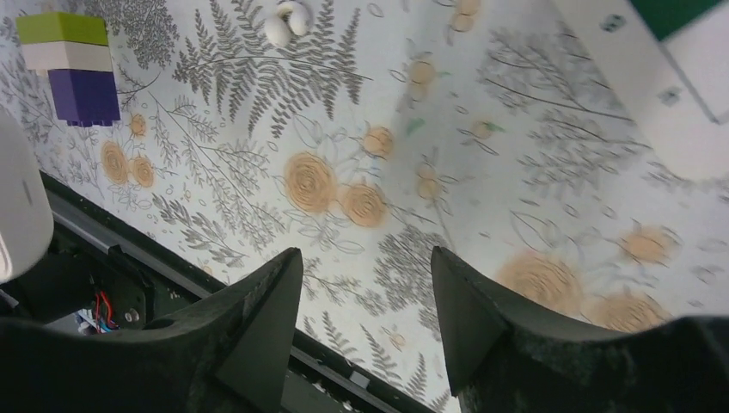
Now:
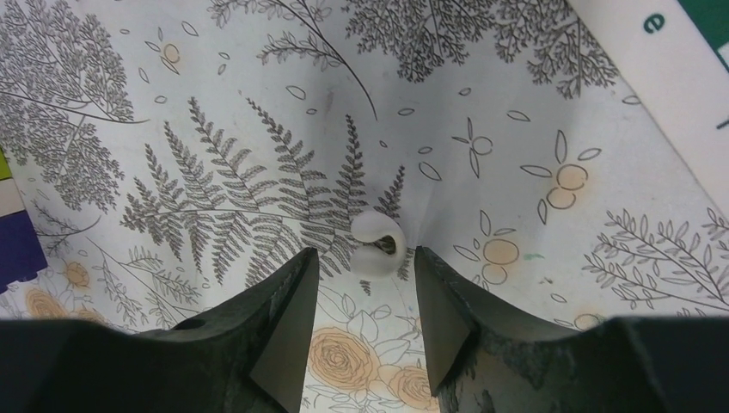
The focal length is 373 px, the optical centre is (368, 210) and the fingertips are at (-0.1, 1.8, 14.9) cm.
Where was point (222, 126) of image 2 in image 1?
out of view
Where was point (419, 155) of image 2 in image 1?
out of view
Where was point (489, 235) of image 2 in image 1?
[413, 58]
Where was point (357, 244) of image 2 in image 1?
[326, 76]
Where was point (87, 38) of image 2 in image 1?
out of view
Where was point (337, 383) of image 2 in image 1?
[305, 206]
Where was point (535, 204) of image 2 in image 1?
[445, 29]
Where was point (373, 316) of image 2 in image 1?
[334, 139]
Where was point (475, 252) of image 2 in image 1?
[404, 74]
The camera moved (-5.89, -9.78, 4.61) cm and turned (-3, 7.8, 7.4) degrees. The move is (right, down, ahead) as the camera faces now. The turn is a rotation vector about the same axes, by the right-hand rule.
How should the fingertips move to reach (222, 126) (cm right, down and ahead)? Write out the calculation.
Same point in image 1: out of view, so can't triangulate
Depth by eye ≈ 15.9 cm
Right of the camera = (x - centre x) * depth / focal length = (222 - 368) * 15.9 / 373 = -6.2 cm
Down from the camera = (y - centre y) * depth / focal length = (126 - 210) * 15.9 / 373 = -3.6 cm
Offset = (right, down, depth) - fingertips = (-6.2, -3.6, 15.9) - (-0.1, 1.8, 14.9) = (-6.1, -5.4, 1.0) cm
Is that point where the fingertips would close? no
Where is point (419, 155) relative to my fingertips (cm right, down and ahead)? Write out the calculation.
Same point in image 1: out of view, so can't triangulate
Depth by eye ≈ 13.8 cm
Right of the camera = (x - centre x) * depth / focal length = (419 - 368) * 13.8 / 373 = 1.9 cm
Down from the camera = (y - centre y) * depth / focal length = (155 - 210) * 13.8 / 373 = -2.0 cm
Offset = (right, down, depth) - fingertips = (1.9, -2.0, 13.8) - (-0.1, 1.8, 14.9) = (2.0, -3.8, -1.1) cm
Is that point where the fingertips would close? no
